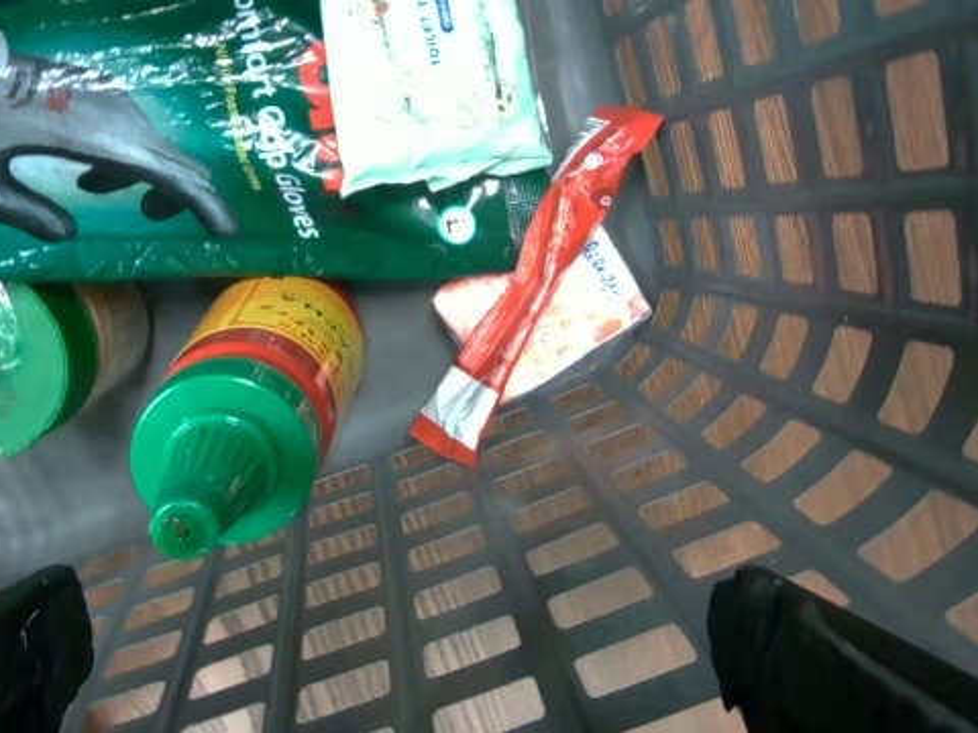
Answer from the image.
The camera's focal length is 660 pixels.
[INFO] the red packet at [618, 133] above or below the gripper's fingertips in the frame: above
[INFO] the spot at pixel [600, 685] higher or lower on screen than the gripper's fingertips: lower
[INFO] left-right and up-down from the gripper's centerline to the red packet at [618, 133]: right 3.1 inches / up 1.7 inches
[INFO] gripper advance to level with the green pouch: 6.1 inches
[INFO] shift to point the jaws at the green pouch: left 4.9 inches / up 1.7 inches
